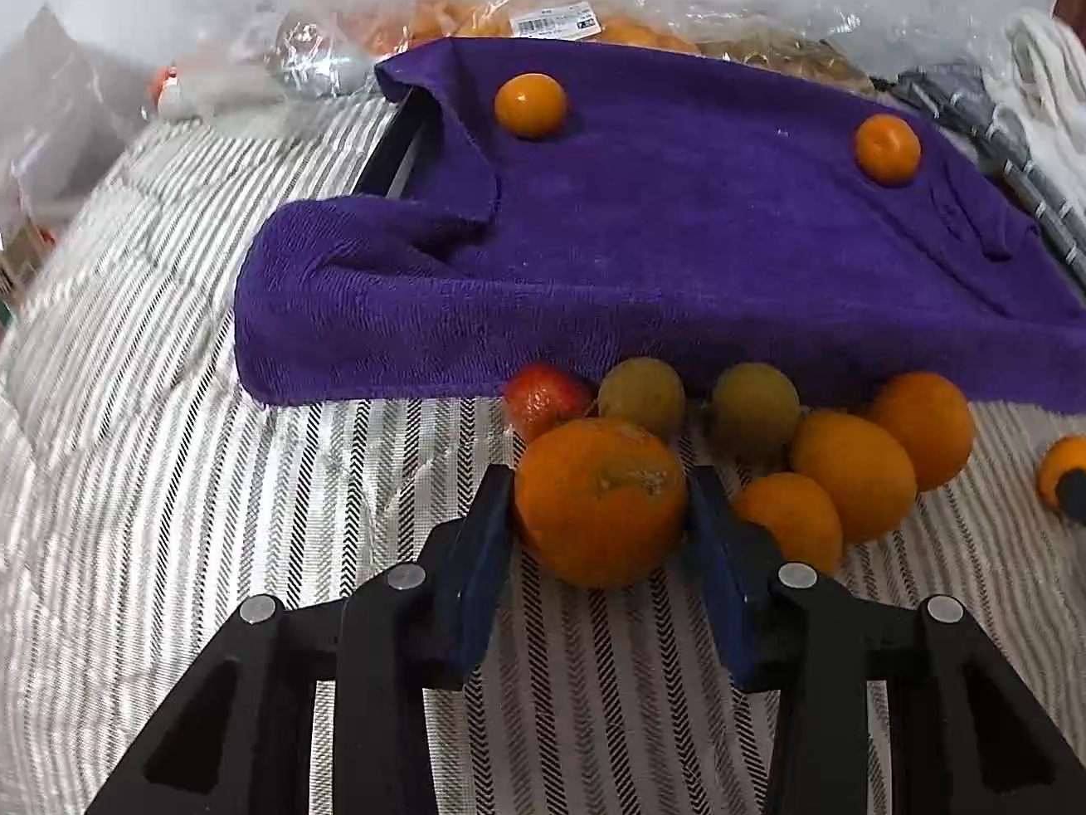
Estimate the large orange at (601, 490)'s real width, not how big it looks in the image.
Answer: 3.6 centimeters
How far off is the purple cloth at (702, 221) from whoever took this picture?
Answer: 20.6 centimeters
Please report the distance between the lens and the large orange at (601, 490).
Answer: 10.0 centimeters
